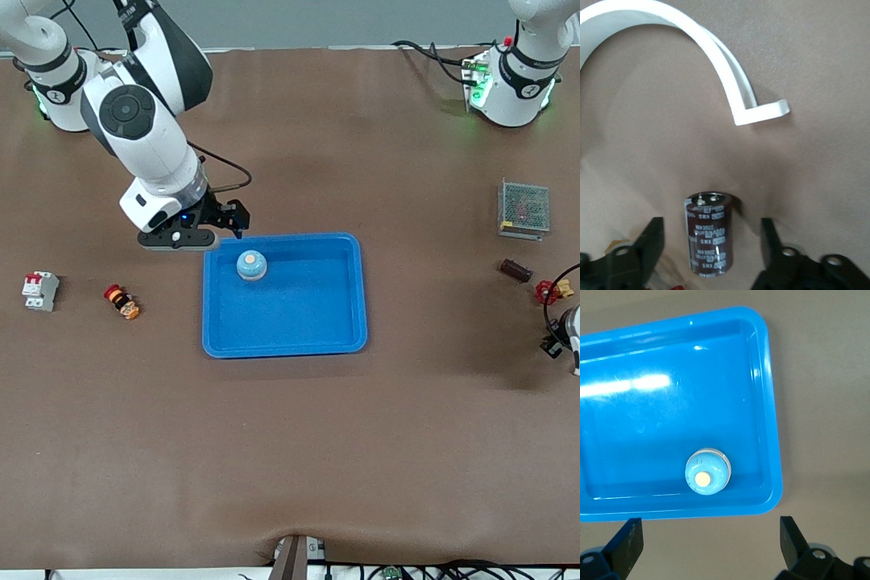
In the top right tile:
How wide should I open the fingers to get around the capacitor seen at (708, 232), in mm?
27 mm

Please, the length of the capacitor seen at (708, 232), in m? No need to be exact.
0.05 m

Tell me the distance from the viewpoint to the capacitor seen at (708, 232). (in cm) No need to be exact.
14 cm

